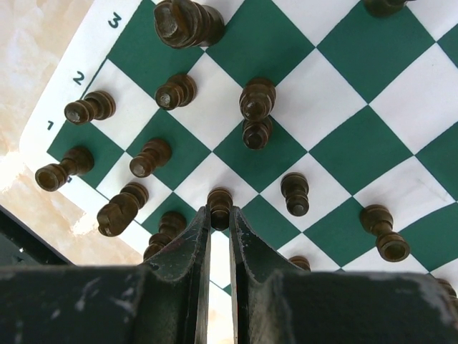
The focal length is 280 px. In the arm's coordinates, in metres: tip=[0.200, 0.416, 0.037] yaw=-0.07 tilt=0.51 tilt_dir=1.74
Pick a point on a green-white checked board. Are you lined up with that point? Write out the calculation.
Green-white checked board: at (365, 115)
Going straight down, the gripper lands at: (226, 198)
Offset right in the picture ≈ 0.069 m
Offset up in the picture ≈ 0.051 m
Picture right, in the arm's axes = (cos(yaw), sin(yaw)) = (cos(-0.07), sin(-0.07)) = (0.998, -0.070)
Picture up, in the arm's axes = (-sin(yaw), cos(yaw)) = (0.070, 0.998)
Move = offset right · picture right + offset up · picture up = 0.069 · (0.998, -0.070) + 0.051 · (0.070, 0.998) = (0.072, 0.046) m
Target = tip + move = (0.200, 0.416) + (0.072, 0.046) = (0.272, 0.462) m
Distance to move = √(0.072² + 0.046²) = 0.085 m
Lined up (within 0.02 m)? 0.085 ≥ 0.02, so no
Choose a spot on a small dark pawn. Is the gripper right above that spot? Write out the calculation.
Small dark pawn: at (295, 185)
Going straight down, the gripper lands at: (226, 198)
Offset right in the picture ≈ 0.037 m
Offset up in the picture ≈ 0.014 m
Picture right, in the arm's axes = (cos(yaw), sin(yaw)) = (cos(-0.07), sin(-0.07)) = (0.998, -0.070)
Picture up, in the arm's axes = (-sin(yaw), cos(yaw)) = (0.070, 0.998)
Move = offset right · picture right + offset up · picture up = 0.037 · (0.998, -0.070) + 0.014 · (0.070, 0.998) = (0.038, 0.011) m
Target = tip + move = (0.200, 0.416) + (0.038, 0.011) = (0.238, 0.427) m
Distance to move = √(0.038² + 0.011²) = 0.040 m
Lined up (within 0.02 m)? 0.040 ≥ 0.02, so no
